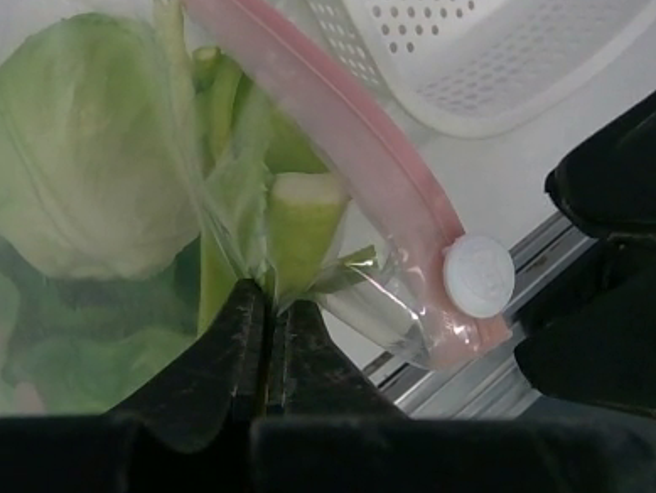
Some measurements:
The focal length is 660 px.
1. Length of the straight line joining the surface at (395, 164) and the surface at (226, 105) (centimeters)? Reply in plain English.
Straight-line distance, the surface at (395, 164) to the surface at (226, 105): 4.8 cm.
2. Need to know the nearer one: the surface at (304, 129) or the surface at (599, 313). Answer in a sentence.
Measured from the camera, the closer of the surface at (304, 129) and the surface at (599, 313) is the surface at (304, 129).
3. please estimate depth for the surface at (474, 372)
(in centimeters) Answer in a sentence.
Along the camera's viewing axis, the surface at (474, 372) is 49.1 cm out.
